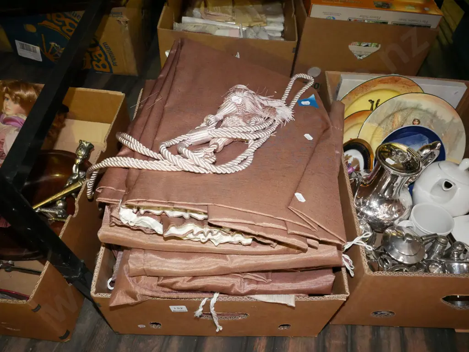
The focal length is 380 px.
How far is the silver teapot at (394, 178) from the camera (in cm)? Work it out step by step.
Edges: (423, 145), (381, 232)
True span ≈ 21.8 cm
Span in pixels = √((423 - 381)² + (232 - 145)²) = 97 px
Depth = focal length × true span / span in pixels = 380 × 21.8 / 97 = 85.4 cm
